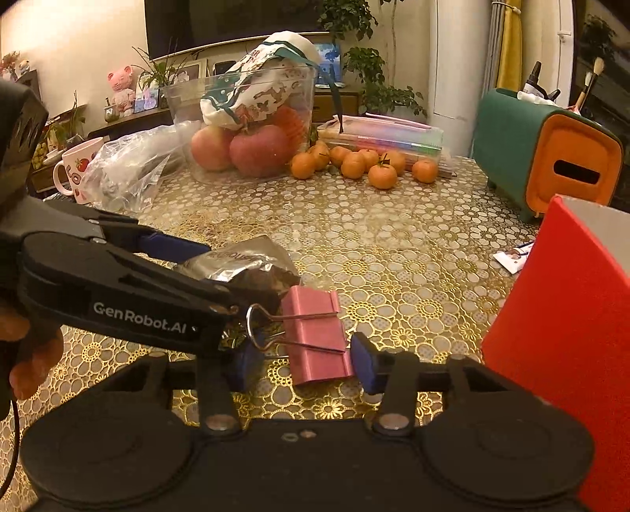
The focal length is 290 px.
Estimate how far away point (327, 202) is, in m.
0.316
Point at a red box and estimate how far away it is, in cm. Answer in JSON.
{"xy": [558, 315], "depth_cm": 8.9}
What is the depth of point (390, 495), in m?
0.036
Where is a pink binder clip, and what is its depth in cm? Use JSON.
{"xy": [319, 335], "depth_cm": 13.7}
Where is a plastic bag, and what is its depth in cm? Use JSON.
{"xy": [130, 166], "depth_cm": 32.1}
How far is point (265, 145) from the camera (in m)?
0.343
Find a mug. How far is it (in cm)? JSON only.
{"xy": [75, 169], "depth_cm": 33.6}
